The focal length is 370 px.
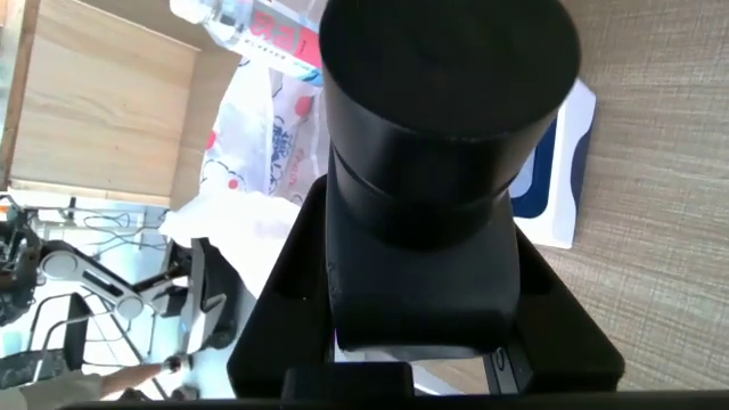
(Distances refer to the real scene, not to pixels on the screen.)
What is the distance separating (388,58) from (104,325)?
3.283 meters

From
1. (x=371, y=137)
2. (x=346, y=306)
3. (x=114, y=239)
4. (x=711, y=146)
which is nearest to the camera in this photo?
(x=371, y=137)

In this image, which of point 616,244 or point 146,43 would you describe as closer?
point 616,244

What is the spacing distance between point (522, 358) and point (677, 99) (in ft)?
0.821

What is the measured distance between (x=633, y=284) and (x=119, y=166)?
0.809 metres

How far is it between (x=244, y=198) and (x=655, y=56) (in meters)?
0.317

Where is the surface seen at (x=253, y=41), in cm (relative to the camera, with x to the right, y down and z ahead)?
(-9.9, -14.5, 33.2)

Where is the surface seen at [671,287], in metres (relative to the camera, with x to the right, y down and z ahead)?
(0.188, 0.051, 0.226)

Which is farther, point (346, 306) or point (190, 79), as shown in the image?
point (190, 79)

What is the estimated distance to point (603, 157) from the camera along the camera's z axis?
0.850ft

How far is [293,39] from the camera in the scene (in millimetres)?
350

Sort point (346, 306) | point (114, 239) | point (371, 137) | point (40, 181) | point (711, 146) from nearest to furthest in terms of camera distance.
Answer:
point (371, 137) < point (346, 306) < point (711, 146) < point (40, 181) < point (114, 239)

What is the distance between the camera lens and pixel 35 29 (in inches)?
22.83

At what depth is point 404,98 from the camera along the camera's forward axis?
4.7 centimetres

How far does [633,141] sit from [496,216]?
9.15 inches

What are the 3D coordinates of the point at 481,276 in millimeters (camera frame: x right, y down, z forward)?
(23, 14, 73)

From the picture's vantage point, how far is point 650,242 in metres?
0.235

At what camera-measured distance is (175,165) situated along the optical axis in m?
0.782

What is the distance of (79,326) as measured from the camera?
2.238 meters

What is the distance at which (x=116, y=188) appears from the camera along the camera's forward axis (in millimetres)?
718

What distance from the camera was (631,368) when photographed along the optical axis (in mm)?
234

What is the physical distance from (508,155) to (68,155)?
2.670ft

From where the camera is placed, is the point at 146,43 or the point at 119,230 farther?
the point at 119,230
